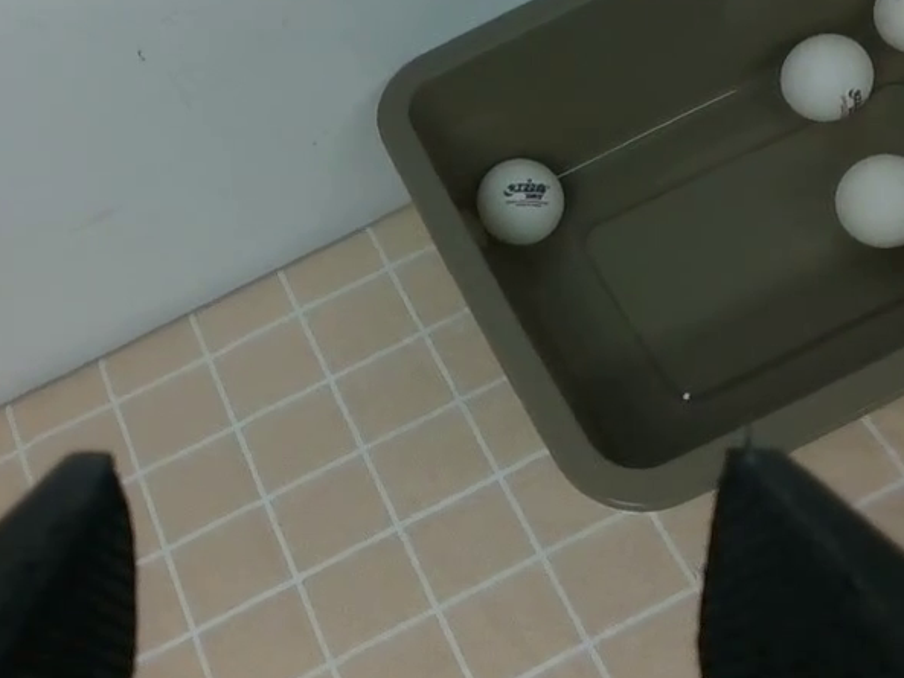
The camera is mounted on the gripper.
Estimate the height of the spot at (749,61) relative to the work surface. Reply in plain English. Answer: It's 0.015 metres up.
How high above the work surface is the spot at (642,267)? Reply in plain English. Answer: It's 0.000 metres up.
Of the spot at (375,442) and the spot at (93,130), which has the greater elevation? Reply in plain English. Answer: It's the spot at (93,130).
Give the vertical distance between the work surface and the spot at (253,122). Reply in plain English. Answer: It's 0.099 metres up.
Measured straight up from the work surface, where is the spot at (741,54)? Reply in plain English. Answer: Its height is 0.022 metres.
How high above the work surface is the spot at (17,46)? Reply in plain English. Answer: It's 0.197 metres up.
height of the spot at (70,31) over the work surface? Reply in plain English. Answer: Its height is 0.192 metres.
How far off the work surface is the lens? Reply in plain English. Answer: It's 0.555 metres up.
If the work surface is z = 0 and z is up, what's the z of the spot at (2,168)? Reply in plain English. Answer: Its height is 0.142 metres.
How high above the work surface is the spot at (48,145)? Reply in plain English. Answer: Its height is 0.143 metres.
